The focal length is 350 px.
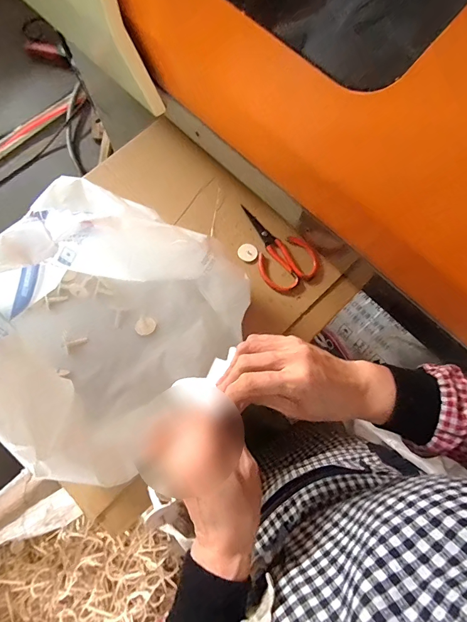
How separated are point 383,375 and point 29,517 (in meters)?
0.940

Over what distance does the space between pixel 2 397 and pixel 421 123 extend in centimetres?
50.4

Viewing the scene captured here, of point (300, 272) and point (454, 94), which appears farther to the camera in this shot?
point (300, 272)

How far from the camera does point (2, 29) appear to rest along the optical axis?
1.343 meters

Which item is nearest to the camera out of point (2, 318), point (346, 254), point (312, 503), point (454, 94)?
point (454, 94)

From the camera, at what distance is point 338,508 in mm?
336

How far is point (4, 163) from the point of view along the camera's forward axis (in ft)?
4.770

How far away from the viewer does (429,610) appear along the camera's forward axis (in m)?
0.197

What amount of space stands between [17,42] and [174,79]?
132.9cm

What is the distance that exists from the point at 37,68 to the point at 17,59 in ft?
0.236

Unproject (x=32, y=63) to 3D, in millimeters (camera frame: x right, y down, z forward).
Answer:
(-824, -1018, 1453)

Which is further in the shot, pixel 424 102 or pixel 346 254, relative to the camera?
pixel 346 254

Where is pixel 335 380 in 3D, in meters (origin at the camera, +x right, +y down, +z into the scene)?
(0.085, 0.058, 0.295)

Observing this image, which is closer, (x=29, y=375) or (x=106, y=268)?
(x=29, y=375)

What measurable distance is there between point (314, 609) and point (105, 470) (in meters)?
0.294

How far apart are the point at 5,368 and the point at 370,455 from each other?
50.8 centimetres

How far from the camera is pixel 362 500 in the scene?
1.046 feet

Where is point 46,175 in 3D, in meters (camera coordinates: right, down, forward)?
(-0.808, -0.586, 1.525)

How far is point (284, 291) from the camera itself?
0.657m

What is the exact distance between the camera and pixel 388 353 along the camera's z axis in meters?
1.365

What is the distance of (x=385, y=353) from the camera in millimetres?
1369

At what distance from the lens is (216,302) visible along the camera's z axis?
61.7cm

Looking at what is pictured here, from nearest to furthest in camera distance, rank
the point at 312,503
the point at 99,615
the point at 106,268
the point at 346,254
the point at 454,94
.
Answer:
the point at 454,94, the point at 312,503, the point at 106,268, the point at 346,254, the point at 99,615
